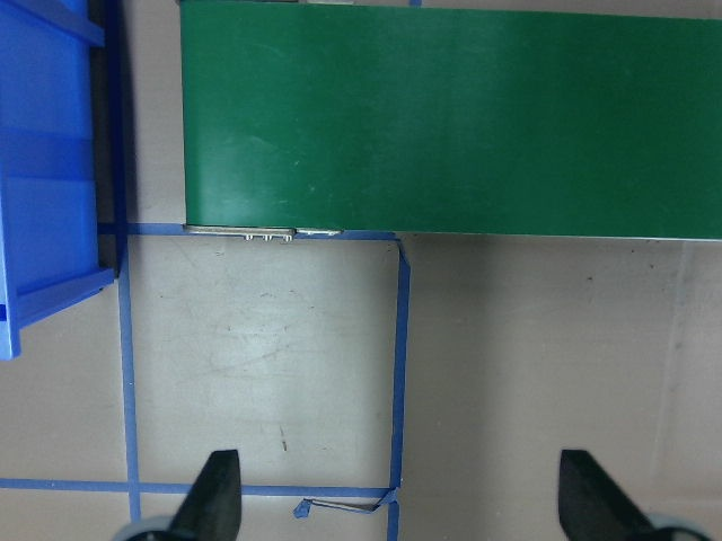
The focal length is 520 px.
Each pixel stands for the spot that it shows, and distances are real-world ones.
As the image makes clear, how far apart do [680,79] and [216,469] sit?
1.272ft

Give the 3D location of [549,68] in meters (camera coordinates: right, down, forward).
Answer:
(0.127, -0.139, 0.356)

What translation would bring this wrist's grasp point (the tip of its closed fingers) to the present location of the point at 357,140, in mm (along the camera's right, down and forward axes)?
(-17, -149, 203)

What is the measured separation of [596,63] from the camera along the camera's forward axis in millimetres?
356

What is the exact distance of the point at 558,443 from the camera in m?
0.479

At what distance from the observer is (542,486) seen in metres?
0.486

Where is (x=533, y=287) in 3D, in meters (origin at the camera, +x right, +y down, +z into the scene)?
(0.147, 0.013, 0.454)

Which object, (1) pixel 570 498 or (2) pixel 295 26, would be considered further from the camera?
(2) pixel 295 26

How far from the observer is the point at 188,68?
13.94 inches

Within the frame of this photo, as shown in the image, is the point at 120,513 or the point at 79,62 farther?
the point at 120,513

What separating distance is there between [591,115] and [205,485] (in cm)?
34.7

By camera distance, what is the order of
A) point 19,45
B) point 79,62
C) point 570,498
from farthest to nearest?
point 79,62
point 19,45
point 570,498

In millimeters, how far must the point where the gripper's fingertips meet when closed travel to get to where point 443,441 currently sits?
337

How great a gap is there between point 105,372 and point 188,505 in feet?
1.313

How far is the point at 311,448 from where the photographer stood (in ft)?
1.568

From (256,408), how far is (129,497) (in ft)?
0.492

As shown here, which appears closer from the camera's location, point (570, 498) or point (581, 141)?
point (570, 498)

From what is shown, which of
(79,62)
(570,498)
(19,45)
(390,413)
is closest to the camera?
(570,498)

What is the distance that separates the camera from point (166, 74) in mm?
421

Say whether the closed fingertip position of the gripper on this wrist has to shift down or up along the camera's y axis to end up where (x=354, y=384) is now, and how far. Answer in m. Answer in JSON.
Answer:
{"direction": "down", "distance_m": 0.043}

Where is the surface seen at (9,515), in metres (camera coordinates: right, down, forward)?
(-0.332, 0.228, 0.487)

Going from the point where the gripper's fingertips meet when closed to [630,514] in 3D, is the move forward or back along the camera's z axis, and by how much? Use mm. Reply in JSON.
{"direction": "back", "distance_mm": 49}

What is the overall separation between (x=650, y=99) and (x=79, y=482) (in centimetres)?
57.1

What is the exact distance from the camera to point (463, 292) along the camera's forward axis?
0.455 metres

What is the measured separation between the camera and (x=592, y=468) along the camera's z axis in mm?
132

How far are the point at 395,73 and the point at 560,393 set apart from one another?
1.023 feet

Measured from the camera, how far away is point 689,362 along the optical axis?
0.467 metres
